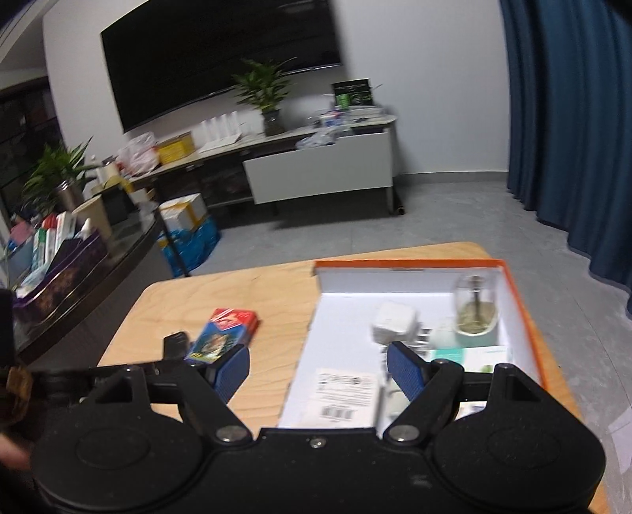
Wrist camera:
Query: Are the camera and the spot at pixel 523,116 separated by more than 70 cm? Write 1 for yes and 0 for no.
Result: 1
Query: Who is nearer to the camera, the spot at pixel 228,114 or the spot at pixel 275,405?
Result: The spot at pixel 275,405
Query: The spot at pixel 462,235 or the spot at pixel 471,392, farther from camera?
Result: The spot at pixel 462,235
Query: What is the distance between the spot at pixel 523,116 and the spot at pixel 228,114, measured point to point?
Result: 157.9 cm
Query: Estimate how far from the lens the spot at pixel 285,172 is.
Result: 117.9 cm
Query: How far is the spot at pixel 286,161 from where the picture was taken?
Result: 114.7 cm
